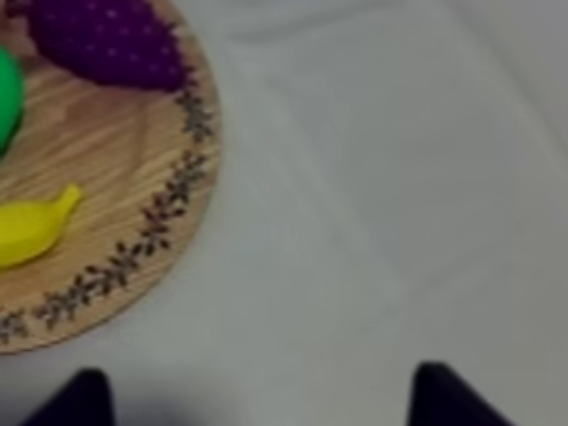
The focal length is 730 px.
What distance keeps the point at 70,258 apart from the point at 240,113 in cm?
15.4

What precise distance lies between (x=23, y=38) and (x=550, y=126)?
0.414 meters

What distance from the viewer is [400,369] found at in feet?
1.484

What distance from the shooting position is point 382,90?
0.529 meters

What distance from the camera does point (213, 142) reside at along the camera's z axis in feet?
1.479

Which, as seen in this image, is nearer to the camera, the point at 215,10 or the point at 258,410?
the point at 258,410

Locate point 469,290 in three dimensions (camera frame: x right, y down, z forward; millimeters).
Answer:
(129, 54, 492)

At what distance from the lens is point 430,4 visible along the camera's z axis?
1.905 ft

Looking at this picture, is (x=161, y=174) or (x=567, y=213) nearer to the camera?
(x=161, y=174)

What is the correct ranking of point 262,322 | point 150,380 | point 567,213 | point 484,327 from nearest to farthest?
1. point 150,380
2. point 262,322
3. point 484,327
4. point 567,213

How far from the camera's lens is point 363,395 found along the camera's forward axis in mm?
437

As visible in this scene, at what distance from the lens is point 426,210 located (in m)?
0.503

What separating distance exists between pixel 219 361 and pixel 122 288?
0.070m

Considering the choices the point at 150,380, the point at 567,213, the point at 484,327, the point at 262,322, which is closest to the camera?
the point at 150,380

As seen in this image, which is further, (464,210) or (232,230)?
(464,210)

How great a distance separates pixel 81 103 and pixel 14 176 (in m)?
0.066

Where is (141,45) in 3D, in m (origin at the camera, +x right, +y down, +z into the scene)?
(-0.087, -0.102, 0.428)

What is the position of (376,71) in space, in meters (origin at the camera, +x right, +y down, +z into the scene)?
(0.069, -0.105, 0.533)

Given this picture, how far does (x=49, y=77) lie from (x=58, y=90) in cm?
1.2

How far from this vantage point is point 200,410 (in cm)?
39.9

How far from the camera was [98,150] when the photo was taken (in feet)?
1.419

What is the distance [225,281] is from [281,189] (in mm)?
74

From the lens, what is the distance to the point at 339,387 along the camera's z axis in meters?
0.433
